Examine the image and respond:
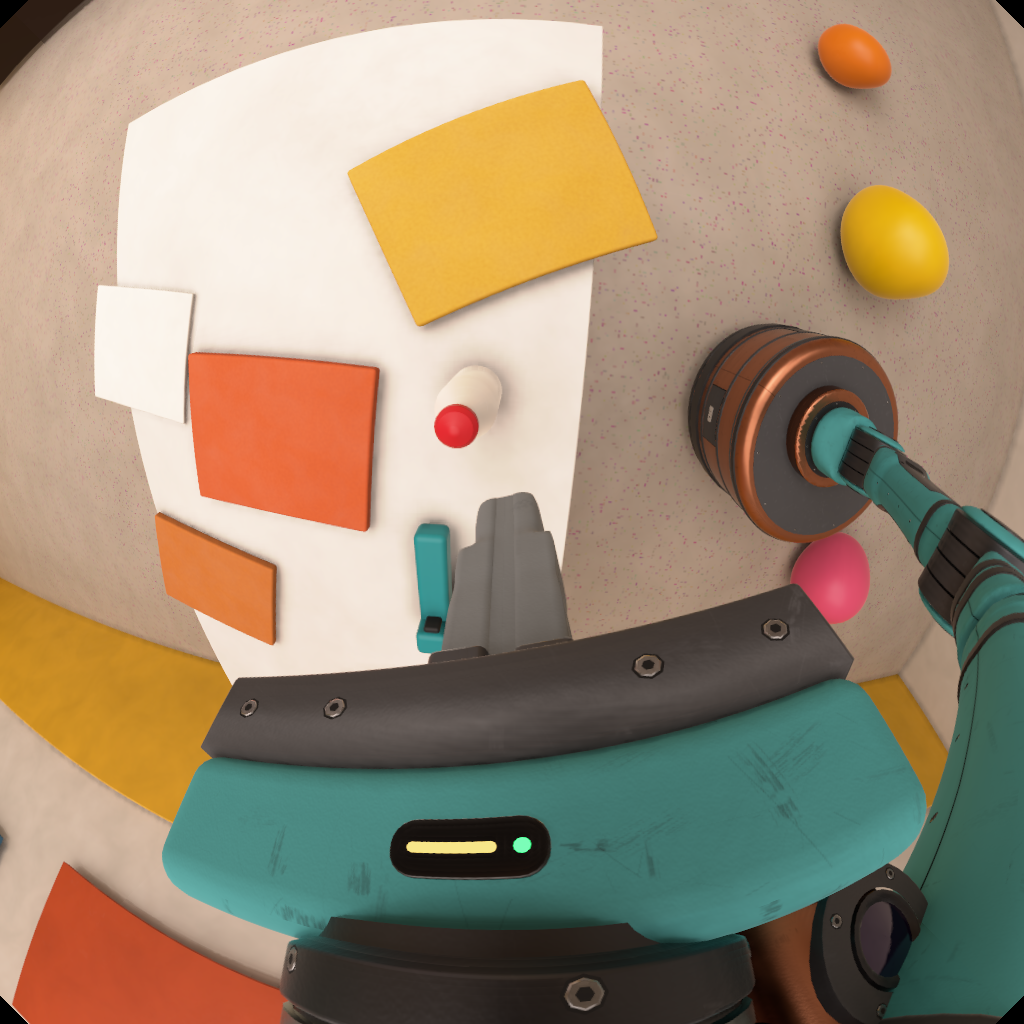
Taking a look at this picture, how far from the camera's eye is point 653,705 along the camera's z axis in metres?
0.05

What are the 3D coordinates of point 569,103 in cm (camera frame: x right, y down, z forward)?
(6.9, -48.9, 33.7)

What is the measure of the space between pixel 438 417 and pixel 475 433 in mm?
37

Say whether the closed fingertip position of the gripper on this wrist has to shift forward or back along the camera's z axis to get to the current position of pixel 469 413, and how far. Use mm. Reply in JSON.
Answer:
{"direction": "forward", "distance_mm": 227}

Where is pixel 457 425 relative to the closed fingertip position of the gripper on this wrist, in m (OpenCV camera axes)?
(-0.049, -0.080, 0.222)

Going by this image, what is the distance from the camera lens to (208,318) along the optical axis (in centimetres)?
48.3

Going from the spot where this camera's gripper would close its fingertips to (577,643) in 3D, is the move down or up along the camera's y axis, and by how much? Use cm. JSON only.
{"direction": "down", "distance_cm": 1.8}

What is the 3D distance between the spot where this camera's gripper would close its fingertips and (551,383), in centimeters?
41.9

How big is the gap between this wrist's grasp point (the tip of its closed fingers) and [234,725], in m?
0.11

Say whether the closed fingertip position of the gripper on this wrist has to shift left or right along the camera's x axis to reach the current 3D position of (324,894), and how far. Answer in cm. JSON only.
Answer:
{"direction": "left", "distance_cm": 2.2}

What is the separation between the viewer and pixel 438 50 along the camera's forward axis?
309 mm

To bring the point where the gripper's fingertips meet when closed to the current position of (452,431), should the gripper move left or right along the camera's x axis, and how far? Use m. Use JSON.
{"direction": "left", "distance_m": 0.053}

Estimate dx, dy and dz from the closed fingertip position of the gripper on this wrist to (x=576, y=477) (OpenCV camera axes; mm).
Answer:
(220, -120, 1282)

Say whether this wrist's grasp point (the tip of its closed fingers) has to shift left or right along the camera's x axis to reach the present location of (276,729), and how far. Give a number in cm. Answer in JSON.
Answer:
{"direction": "left", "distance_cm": 4.0}

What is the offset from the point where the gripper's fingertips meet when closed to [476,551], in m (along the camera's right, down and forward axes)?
(-0.010, 0.008, -0.034)

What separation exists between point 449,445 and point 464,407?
0.126 ft

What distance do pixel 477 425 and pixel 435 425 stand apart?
1.54 inches

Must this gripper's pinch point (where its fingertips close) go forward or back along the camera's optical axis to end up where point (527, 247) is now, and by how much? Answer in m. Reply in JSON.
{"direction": "forward", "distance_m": 0.280}

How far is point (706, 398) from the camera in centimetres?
110.5

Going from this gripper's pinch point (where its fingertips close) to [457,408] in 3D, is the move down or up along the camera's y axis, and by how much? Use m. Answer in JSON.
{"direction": "up", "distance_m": 0.097}
